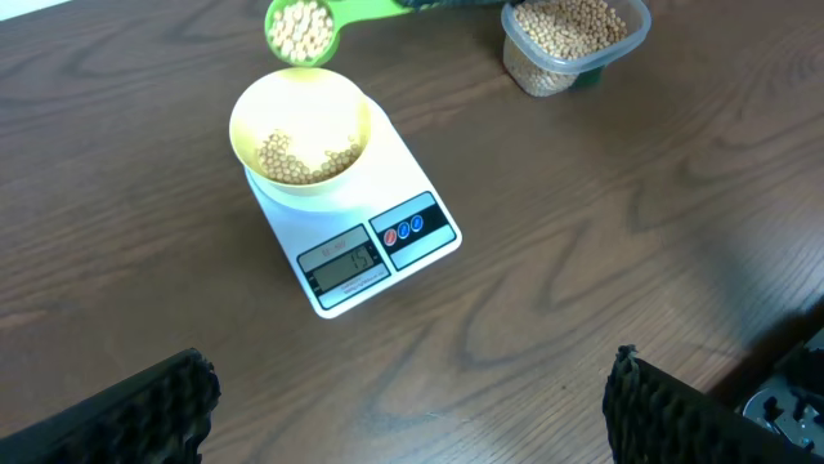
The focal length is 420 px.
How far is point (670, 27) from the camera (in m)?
0.561
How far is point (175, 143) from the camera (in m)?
0.422
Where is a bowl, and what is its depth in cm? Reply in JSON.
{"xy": [304, 102], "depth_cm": 39.0}
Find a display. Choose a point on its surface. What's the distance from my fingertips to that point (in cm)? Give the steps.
Where the fingertips would meet: at (411, 380), depth ~ 9.5 cm
Display: at (353, 263), depth ~ 37.5 cm
Forward = object depth - fingertip depth = 37.5 - 9.5 = 28.0 cm
Right of the fingertips ~ -5.5 cm
Down from the fingertips ~ -0.6 cm
Total distance = sqrt(forward**2 + right**2 + down**2) = sqrt(28.0**2 + (-5.5)**2 + (-0.6)**2) = 28.5 cm
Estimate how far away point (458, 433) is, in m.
0.348
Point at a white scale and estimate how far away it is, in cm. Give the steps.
Location: (362, 233)
Edge pixels: (282, 248), (422, 171)
Apparent span = sqrt((422 - 282)**2 + (248 - 171)**2) = 160 px
Actual span ~ 15.0 cm
Distance = focal length * actual span / apparent span = 420 * 15.0 / 160 = 39.4 cm
